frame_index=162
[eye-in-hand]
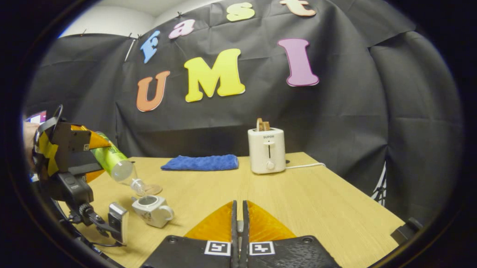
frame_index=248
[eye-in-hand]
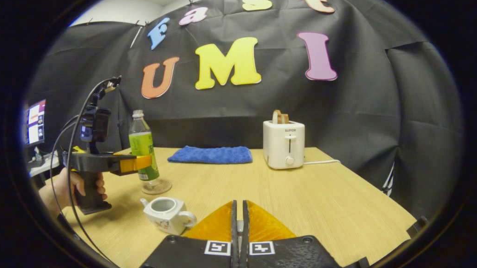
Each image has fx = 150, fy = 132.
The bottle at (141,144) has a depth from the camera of 29.2 cm.
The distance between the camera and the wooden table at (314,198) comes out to 27.2 cm.
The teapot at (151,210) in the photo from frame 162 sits 18.9 cm from the camera.
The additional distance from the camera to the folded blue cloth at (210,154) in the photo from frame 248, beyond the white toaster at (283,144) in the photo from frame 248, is 17.3 cm.
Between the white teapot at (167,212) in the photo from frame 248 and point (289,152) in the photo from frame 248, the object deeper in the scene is point (289,152) in the photo from frame 248.
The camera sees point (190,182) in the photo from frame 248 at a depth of 39.1 cm.
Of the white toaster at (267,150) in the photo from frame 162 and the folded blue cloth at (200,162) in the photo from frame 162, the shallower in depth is the white toaster.
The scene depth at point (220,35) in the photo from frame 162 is 75.2 cm.
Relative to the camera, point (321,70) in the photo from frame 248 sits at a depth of 52.9 cm.
